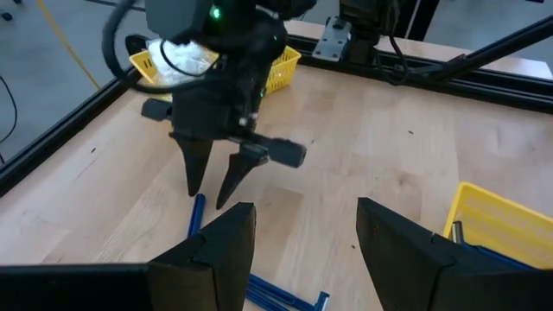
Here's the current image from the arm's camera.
Give me the depth of the spot at pixel x=406, y=275.
A: 0.072 meters B: 0.019 meters C: 0.037 meters D: 0.010 meters
A
please estimate depth for the spot at pixel x=211, y=68
A: 0.272 meters B: 0.194 meters C: 0.099 meters D: 0.138 meters
A
Looking at this photo, what's the depth of the spot at pixel x=232, y=128?
A: 0.461 meters B: 0.140 meters C: 0.254 meters
C
please estimate depth for the spot at pixel x=28, y=211
A: 1.255 meters B: 0.325 meters C: 0.639 meters
B
what's the real distance the spot at pixel x=28, y=211 to the spot at pixel x=232, y=128
A: 0.575 meters B: 1.194 meters C: 0.277 meters
C
Report the depth value at the spot at pixel x=248, y=266.
A: 0.188 meters B: 0.091 meters
B
Which one is more in the foreground, the spot at pixel x=71, y=18 or the spot at pixel x=376, y=107?
A: the spot at pixel x=376, y=107 B: the spot at pixel x=71, y=18
A
How far is it from the spot at pixel x=71, y=18 over to the spot at pixel x=376, y=107?
A: 0.780 meters B: 3.211 meters C: 1.583 meters D: 0.385 meters
B
